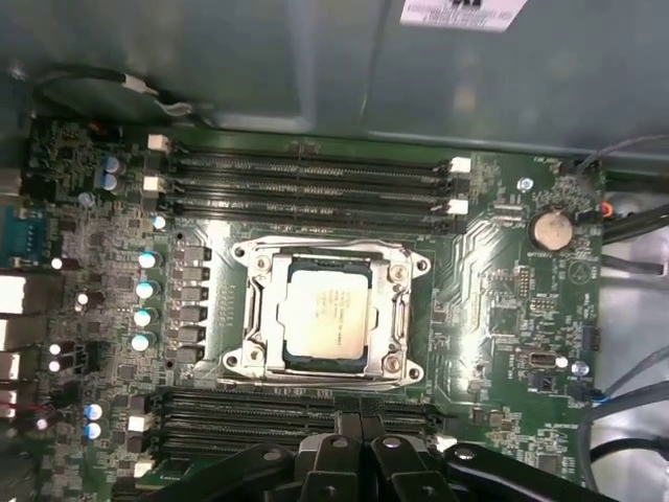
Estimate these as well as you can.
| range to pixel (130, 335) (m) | 0.216 |
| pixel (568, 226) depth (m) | 0.215 |
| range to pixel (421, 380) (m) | 0.218 |
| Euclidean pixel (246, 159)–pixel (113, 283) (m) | 0.096 |
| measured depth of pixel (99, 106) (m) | 0.197 |
